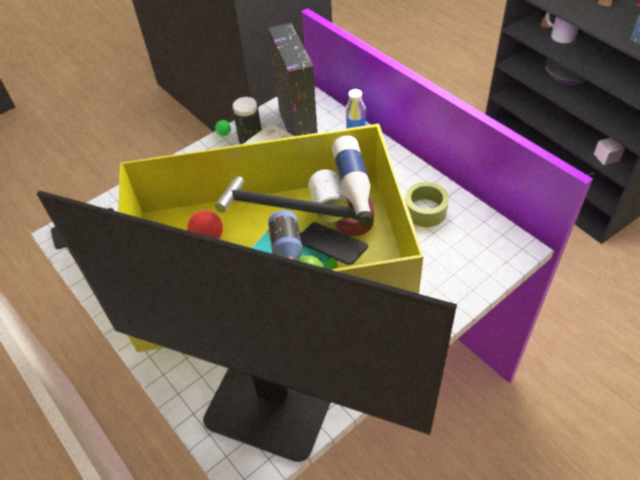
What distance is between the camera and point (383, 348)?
34.98 inches

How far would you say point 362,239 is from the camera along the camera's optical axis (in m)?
1.473

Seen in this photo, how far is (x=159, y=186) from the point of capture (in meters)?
1.507

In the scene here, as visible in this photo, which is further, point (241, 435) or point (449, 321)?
point (241, 435)

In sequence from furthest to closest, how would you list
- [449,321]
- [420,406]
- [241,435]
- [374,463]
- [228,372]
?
[374,463]
[228,372]
[241,435]
[420,406]
[449,321]

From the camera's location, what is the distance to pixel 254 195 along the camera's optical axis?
141.2 cm

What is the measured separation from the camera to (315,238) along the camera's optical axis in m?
1.387

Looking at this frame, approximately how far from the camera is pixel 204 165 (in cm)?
147.9

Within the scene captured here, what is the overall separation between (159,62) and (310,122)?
1.469 m

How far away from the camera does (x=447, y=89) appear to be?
9.354 feet

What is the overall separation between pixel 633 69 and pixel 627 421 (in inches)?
41.98

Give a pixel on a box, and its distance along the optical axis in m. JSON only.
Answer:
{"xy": [293, 81], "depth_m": 1.490}

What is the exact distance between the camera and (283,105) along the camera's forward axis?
66.03 inches

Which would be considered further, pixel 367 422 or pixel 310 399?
pixel 367 422

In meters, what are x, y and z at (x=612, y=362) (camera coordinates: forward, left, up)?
(1.956, -0.905, -0.379)

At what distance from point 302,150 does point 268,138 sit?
0.170 meters

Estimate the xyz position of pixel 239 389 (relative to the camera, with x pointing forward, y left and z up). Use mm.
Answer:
(1239, 158, -293)

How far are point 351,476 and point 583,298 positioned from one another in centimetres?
97.9

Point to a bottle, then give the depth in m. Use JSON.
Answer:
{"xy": [353, 176], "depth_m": 1.360}
